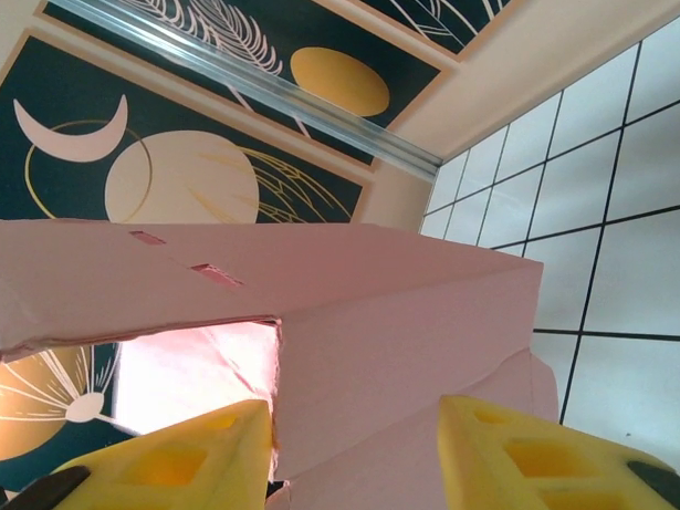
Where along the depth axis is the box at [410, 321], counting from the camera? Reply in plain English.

The camera sees the box at [410, 321] at a depth of 12.5 cm.

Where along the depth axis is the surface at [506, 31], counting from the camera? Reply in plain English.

The camera sees the surface at [506, 31] at a depth of 51.9 cm.

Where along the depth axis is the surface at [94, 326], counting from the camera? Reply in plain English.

The camera sees the surface at [94, 326] at a depth of 7.0 cm.

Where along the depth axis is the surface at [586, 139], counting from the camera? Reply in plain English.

The camera sees the surface at [586, 139] at a depth of 44.7 cm.

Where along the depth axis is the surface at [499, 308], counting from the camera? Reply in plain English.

The camera sees the surface at [499, 308] at a depth of 16.9 cm.

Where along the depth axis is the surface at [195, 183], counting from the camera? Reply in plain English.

The camera sees the surface at [195, 183] at a depth of 76.1 cm.

